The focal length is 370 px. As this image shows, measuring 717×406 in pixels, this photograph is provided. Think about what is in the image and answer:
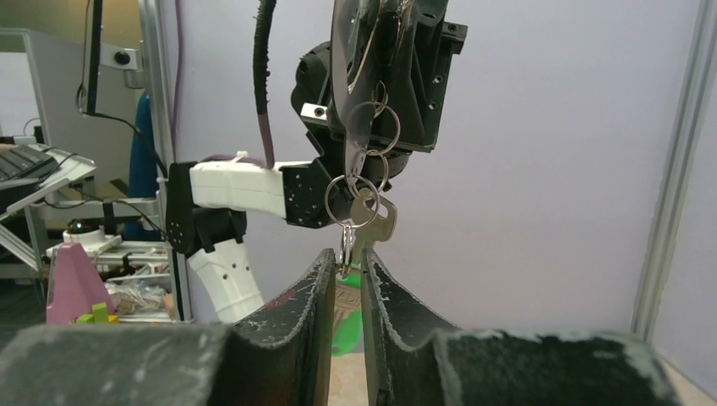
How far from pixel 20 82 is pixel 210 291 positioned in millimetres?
3161

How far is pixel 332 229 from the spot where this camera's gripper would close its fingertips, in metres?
0.615

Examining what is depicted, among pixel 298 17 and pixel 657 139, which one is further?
pixel 657 139

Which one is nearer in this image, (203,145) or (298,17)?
(298,17)

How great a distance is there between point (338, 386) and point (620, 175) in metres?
0.702

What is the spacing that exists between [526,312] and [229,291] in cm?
65.4

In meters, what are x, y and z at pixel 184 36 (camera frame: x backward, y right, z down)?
(-0.666, -0.320, -0.310)

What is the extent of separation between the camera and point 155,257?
1.176 m

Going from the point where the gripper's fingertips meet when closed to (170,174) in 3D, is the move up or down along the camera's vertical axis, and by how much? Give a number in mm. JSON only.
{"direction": "up", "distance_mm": 60}

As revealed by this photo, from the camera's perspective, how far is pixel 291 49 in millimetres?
677

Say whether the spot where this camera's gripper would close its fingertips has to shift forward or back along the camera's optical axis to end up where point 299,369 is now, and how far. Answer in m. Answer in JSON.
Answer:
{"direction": "back", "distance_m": 0.082}

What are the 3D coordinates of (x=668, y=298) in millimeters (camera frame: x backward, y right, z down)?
(-766, 657, 197)

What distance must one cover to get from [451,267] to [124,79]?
0.738 m

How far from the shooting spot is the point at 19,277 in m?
2.521

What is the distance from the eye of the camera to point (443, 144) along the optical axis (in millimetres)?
721

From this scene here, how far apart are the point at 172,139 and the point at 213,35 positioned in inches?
8.26

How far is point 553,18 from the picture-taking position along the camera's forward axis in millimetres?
668

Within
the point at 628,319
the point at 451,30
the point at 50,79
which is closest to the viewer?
the point at 451,30

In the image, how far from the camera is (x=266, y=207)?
38.6 cm

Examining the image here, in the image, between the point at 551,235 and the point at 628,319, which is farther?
the point at 628,319

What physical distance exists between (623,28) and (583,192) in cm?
31.4

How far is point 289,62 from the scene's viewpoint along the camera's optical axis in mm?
682

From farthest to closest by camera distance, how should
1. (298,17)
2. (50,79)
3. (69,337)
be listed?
(50,79) → (298,17) → (69,337)

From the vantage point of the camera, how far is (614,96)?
704 millimetres

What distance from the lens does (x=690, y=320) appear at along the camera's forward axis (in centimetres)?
72.0

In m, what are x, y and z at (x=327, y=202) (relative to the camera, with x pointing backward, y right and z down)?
(-0.321, -0.027, -0.003)

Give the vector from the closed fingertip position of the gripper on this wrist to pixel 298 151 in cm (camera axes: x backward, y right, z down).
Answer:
(-57.2, -11.4, -12.6)
